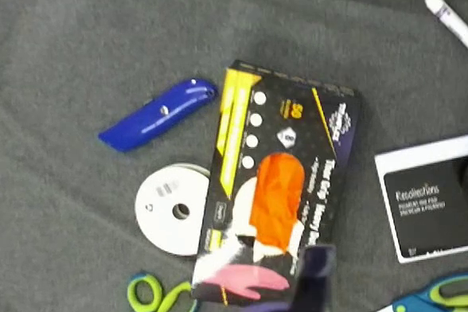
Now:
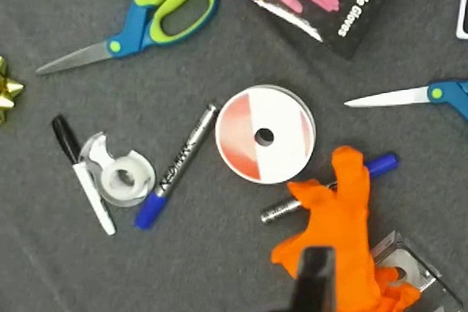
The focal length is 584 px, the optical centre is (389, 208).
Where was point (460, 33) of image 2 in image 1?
[401, 258]
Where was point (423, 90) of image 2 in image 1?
[389, 309]
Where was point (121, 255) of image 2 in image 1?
out of view
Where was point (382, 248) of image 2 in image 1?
out of view
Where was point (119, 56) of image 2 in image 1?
out of view
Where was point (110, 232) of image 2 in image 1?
out of view
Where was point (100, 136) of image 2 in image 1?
out of view
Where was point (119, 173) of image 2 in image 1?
out of view
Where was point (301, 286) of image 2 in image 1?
on the gripper
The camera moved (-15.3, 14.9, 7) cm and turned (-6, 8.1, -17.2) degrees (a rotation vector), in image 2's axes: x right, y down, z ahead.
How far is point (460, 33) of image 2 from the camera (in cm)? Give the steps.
Match in image 1: (401, 258)
Lens distortion: small
Corrected for the turn = (401, 258) rotated by (6, -8.1, 17.2) degrees = (313, 187)
Parallax in y = 187 − 33 = 154 px
Pixels from centre = 187 − 208 = -21 px
Depth = (focal length × move down − pixels from centre × move ahead) / parallax = (584 × 14.9 − (-21) × 7) / 154 = (8701.6 − (-147)) / 154 = 8848.6 / 154 = 57.5 cm
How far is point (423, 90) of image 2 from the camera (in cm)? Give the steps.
Match in image 1: (389, 309)
Lens distortion: small
Corrected for the turn = (389, 309) rotated by (6, -8.1, 17.2) degrees = (287, 232)
Parallax in y = 232 − 90 = 142 px
Pixels from centre = 232 − 208 = 24 px
Depth = (focal length × move down − pixels from centre × move ahead) / parallax = (584 × 14.9 − 24 × 7) / 142 = (8701.6 − 168) / 142 = 8533.6 / 142 = 60.1 cm
